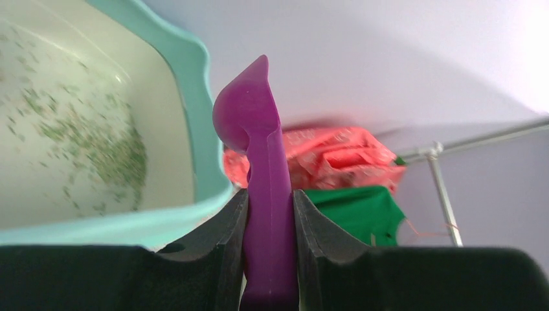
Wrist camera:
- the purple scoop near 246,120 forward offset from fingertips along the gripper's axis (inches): 2
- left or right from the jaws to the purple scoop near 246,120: left
